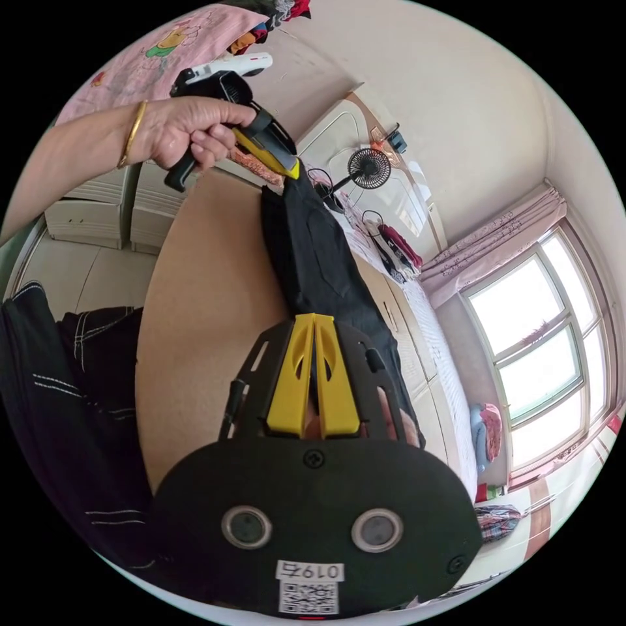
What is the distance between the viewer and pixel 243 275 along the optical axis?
26.8 centimetres

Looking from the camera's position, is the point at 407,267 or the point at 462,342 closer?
the point at 407,267

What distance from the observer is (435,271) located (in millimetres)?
2299

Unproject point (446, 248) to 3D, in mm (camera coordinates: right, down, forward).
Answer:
(1942, -979, 2196)

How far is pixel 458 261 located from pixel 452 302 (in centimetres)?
60.2

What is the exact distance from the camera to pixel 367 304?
471 mm

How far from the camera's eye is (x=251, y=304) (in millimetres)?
256

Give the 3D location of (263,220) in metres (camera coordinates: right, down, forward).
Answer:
(-0.111, -0.203, 0.355)

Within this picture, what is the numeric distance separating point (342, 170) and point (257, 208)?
3.346 ft

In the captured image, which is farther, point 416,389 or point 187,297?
point 416,389

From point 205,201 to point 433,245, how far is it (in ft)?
8.69

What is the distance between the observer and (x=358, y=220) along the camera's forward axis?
1.16 meters

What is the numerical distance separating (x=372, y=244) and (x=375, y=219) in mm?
336

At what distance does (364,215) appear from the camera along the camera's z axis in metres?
1.27

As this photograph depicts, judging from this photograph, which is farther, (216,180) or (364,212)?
(364,212)

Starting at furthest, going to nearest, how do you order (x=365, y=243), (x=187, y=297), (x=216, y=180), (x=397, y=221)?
(x=397, y=221) > (x=365, y=243) > (x=216, y=180) > (x=187, y=297)

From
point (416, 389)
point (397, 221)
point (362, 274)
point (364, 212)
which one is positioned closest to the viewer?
point (416, 389)

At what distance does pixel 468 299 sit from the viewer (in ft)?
7.43

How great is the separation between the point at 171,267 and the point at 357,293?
1.314 ft

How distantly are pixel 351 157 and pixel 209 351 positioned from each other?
3.239ft

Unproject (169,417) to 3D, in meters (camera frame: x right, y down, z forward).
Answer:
(-0.140, 0.099, 0.125)

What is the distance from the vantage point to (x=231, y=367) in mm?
196

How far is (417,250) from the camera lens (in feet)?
6.77
